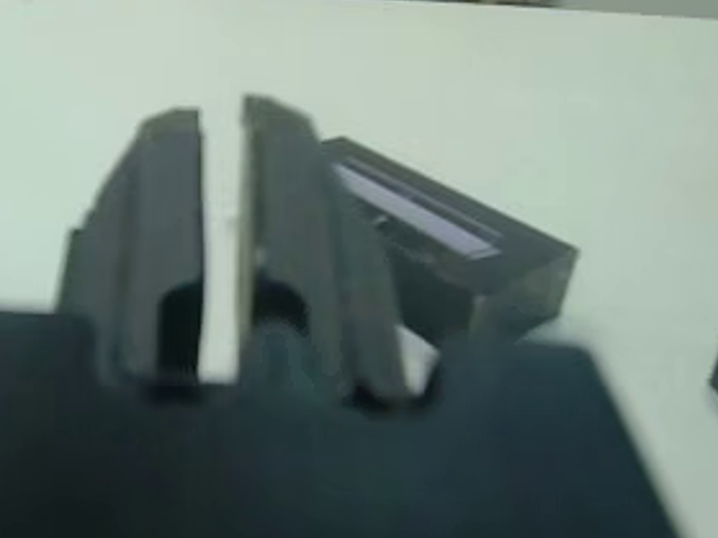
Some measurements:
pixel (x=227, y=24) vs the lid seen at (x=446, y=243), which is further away Pixel (x=227, y=24).
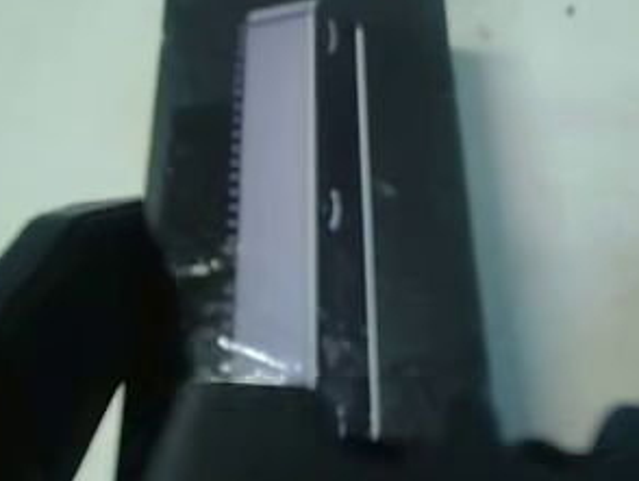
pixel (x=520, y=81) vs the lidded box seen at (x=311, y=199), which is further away Pixel (x=520, y=81).
